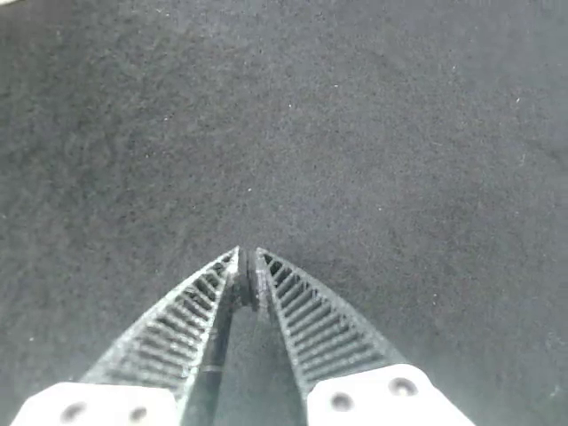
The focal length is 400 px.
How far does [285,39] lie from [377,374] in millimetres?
148

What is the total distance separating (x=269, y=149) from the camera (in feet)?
0.551

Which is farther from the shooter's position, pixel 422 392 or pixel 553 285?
pixel 553 285

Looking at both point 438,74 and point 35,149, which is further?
point 438,74

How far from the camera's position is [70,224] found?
146 mm

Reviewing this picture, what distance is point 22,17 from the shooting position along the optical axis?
0.158 meters

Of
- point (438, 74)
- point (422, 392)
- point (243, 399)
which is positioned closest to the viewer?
point (422, 392)

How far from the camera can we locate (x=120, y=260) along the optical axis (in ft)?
0.484

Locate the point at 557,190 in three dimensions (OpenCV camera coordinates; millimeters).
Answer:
(133, -8, 193)

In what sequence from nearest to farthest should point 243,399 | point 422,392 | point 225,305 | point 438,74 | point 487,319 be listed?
point 422,392 < point 225,305 < point 243,399 < point 487,319 < point 438,74

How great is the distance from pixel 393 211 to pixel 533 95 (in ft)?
0.332

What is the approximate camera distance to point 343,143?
0.576ft

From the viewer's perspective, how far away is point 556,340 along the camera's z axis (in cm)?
17.7

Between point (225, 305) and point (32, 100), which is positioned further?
point (32, 100)

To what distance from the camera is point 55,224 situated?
0.145m

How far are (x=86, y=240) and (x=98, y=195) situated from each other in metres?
0.017

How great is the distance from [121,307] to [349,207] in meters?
0.096

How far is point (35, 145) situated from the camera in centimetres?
15.0

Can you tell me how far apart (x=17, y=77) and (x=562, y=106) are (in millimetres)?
249

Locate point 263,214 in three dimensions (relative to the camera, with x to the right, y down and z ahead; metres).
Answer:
(-0.006, 0.003, 0.162)

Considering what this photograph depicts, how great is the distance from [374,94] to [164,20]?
0.317ft

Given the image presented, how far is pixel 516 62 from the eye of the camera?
0.670ft

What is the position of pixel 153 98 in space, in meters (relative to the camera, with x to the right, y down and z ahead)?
(-0.050, -0.043, 0.163)
